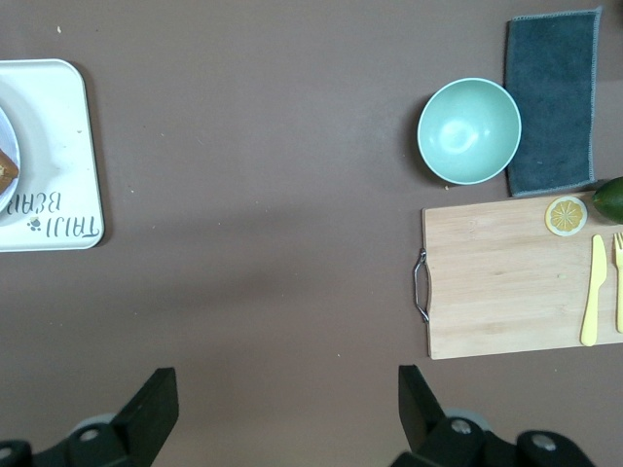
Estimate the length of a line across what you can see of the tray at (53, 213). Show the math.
Actual size ≈ 27.0 cm
Edge pixels: (52, 59), (52, 249)
Size in pixels = 249 − 59 = 190 px
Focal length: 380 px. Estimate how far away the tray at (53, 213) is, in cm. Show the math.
Depth = focal length × actual size ÷ size in pixels = 380 × 27.0 ÷ 190 = 54.0 cm
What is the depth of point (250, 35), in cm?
50.9
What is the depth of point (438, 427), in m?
0.106
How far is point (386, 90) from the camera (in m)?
0.520
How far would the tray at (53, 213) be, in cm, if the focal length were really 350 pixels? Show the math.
Depth = focal length × actual size ÷ size in pixels = 350 × 27.0 ÷ 190 = 49.7 cm
